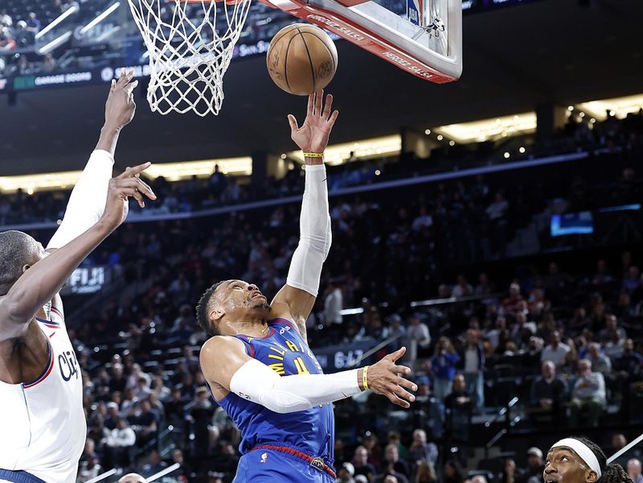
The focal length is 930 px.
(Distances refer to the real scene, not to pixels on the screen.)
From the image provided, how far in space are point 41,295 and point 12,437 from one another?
54 centimetres

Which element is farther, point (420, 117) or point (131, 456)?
point (420, 117)

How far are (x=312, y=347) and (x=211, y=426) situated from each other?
321 centimetres

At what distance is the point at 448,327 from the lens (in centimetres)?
1407

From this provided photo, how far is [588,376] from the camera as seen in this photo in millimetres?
9969

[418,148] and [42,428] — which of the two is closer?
[42,428]

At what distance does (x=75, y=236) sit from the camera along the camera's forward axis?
3494 mm

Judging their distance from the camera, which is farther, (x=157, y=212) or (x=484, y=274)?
(x=157, y=212)

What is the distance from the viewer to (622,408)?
970 cm

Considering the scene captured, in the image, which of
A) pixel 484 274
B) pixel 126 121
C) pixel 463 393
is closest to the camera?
pixel 126 121

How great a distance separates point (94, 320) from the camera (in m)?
21.1

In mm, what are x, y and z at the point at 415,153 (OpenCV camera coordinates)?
(2165, -2035, 21484)

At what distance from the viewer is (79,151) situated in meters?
23.5

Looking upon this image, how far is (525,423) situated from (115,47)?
495 inches

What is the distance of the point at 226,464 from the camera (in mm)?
11000

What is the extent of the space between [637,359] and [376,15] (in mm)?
6900

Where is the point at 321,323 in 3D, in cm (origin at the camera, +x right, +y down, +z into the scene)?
(-1, 138, 1577)

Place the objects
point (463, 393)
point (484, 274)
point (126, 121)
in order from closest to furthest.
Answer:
point (126, 121)
point (463, 393)
point (484, 274)

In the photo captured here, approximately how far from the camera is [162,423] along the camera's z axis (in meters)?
12.2

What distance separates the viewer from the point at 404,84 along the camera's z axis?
19641mm

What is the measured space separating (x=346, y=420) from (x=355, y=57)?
9.19 m

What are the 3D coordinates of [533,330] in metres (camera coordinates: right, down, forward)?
(2.77, 1.16, 12.17)

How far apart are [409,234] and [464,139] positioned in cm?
536
